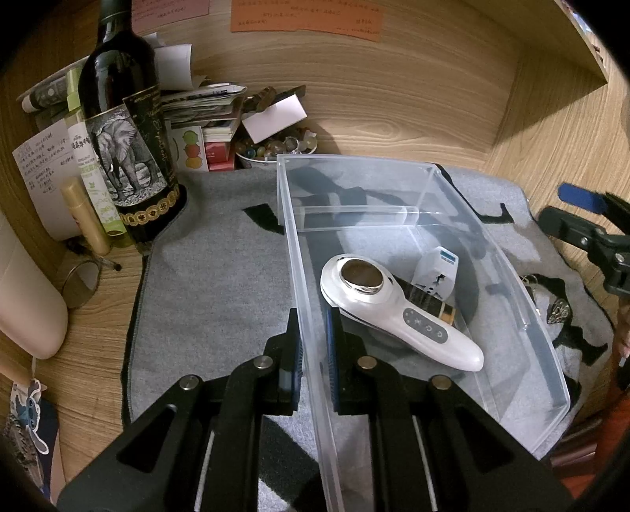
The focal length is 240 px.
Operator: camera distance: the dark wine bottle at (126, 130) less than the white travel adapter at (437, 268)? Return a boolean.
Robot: True
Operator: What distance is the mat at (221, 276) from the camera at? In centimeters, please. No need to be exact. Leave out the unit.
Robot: 20
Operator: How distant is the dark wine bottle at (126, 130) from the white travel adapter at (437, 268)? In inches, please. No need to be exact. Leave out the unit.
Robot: 10
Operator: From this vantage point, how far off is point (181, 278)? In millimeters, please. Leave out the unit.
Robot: 188
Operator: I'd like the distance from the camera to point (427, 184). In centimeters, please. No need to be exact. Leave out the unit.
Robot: 23
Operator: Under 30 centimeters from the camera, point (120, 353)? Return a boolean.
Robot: True
